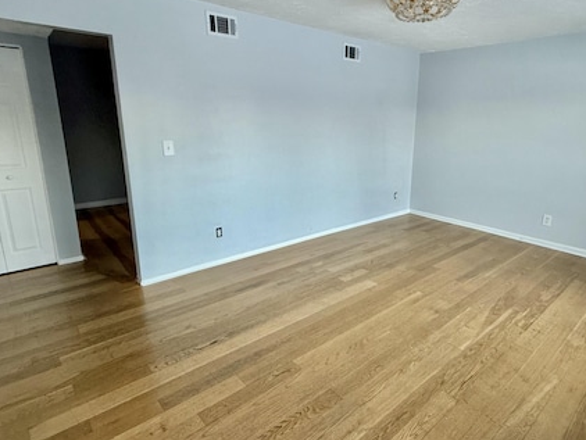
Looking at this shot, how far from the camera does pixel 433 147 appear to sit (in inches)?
181

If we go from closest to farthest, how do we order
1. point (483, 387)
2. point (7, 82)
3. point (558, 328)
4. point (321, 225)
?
point (483, 387) < point (558, 328) < point (7, 82) < point (321, 225)

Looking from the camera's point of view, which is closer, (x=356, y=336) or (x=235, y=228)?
(x=356, y=336)

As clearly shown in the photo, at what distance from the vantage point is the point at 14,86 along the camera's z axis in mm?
3367

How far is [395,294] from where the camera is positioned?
2.78 m

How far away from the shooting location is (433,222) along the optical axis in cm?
464

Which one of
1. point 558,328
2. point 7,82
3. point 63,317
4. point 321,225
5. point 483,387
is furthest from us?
point 321,225

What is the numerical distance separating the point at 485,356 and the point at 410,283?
38.8 inches

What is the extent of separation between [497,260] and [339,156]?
2154 mm

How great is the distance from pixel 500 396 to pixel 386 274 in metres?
1.51

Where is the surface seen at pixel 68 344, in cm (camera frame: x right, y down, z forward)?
(-136, 77, 246)

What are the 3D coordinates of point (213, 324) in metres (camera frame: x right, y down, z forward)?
(-0.52, 0.72, 2.57)

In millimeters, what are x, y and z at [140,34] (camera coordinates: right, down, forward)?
(-1110, -1418, 2742)

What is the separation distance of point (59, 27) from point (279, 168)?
2010 millimetres

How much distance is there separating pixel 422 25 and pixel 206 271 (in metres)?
3.17

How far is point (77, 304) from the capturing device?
296 cm

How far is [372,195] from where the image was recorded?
468 cm

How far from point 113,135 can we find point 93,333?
4.36m

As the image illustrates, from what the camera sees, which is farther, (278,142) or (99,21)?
(278,142)

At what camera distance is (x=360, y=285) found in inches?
118

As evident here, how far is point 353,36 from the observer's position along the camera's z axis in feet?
12.5

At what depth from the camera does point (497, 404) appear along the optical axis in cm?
168
